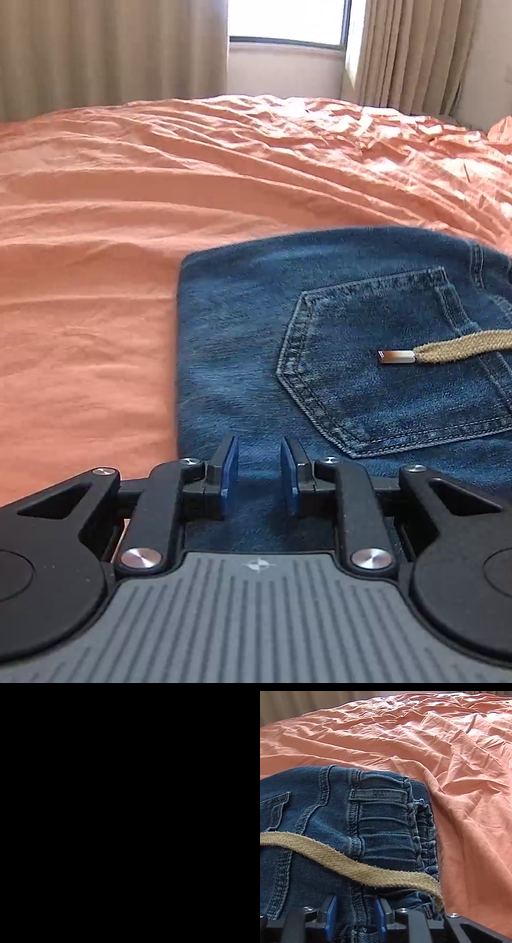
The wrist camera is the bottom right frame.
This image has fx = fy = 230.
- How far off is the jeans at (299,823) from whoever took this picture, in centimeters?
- Somewhere near 20.7 cm.
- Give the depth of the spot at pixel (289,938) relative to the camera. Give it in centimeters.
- Roughly 6.3 cm from the viewpoint.
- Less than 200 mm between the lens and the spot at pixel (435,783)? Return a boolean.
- false
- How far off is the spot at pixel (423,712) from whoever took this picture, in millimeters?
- Roughly 613 mm from the viewpoint.
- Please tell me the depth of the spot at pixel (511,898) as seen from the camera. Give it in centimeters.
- It's roughly 14.6 cm from the lens.
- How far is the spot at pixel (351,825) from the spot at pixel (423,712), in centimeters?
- Estimated: 53.6 cm.
